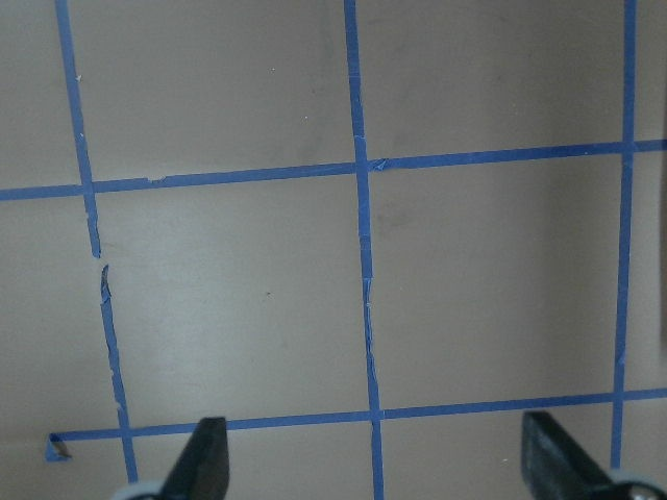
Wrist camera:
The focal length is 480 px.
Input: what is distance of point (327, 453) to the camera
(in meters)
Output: roughly 0.483 m
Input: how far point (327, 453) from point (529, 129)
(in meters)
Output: roughly 0.361 m
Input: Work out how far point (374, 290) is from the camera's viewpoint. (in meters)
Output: roughly 0.453 m
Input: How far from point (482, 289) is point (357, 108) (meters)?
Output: roughly 0.200 m
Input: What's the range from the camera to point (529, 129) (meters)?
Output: roughly 0.427 m
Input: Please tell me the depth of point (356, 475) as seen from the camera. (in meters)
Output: roughly 0.487 m
